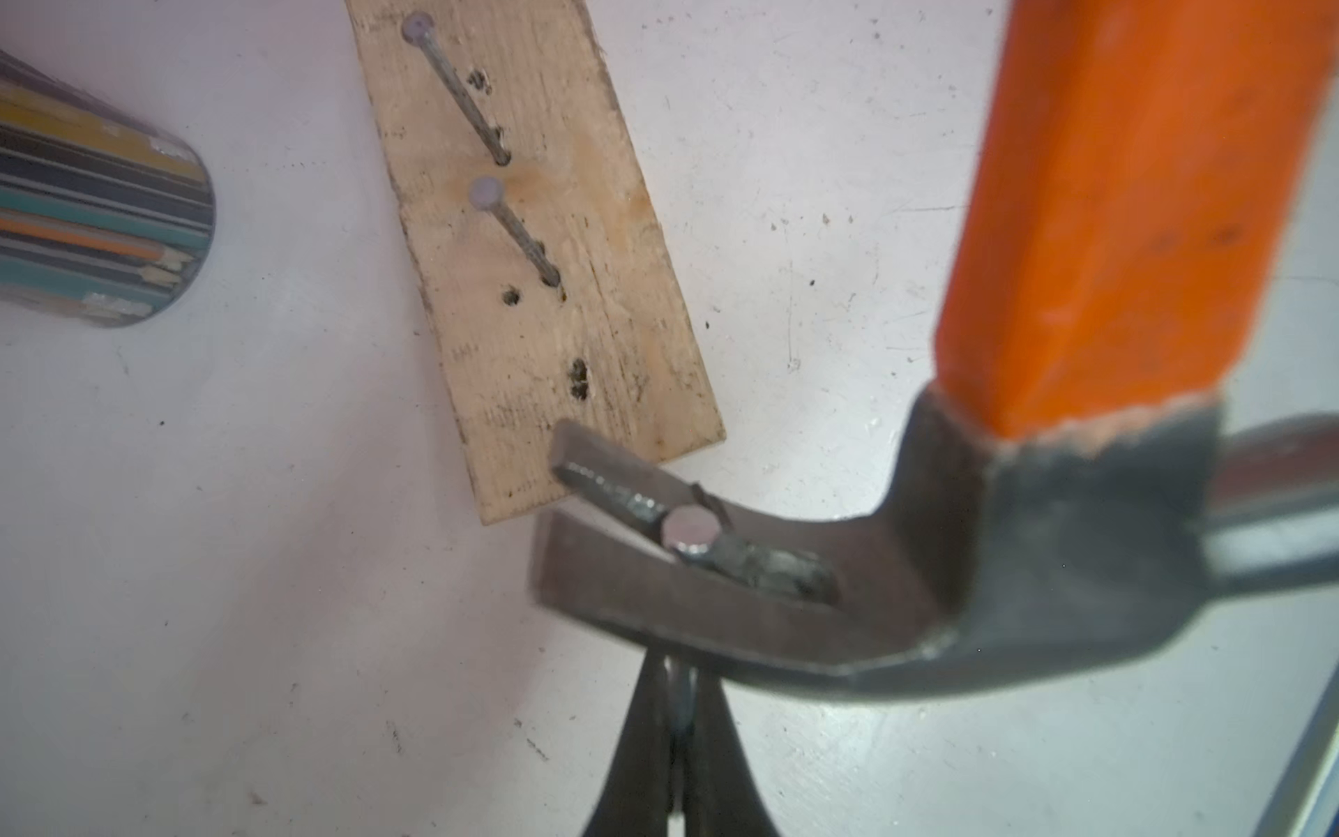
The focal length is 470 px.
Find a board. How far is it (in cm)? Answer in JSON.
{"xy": [588, 353], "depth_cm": 14.4}
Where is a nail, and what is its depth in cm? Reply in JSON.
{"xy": [415, 27], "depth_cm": 11.0}
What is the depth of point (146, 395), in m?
0.197
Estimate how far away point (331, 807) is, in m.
0.175
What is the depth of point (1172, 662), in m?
0.159
